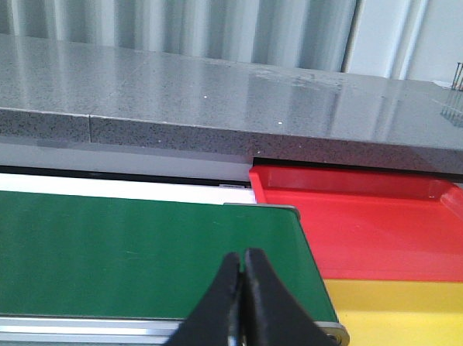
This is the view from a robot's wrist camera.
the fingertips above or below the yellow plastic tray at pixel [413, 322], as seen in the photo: above
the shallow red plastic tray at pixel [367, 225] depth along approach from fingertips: 35.8 cm
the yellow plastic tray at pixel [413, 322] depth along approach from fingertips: 19.3 cm
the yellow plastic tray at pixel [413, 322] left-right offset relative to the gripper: 15.7 cm right
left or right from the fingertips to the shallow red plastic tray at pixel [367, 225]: right
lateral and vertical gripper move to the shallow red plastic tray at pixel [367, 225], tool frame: 16.3 cm right; 16.9 cm down
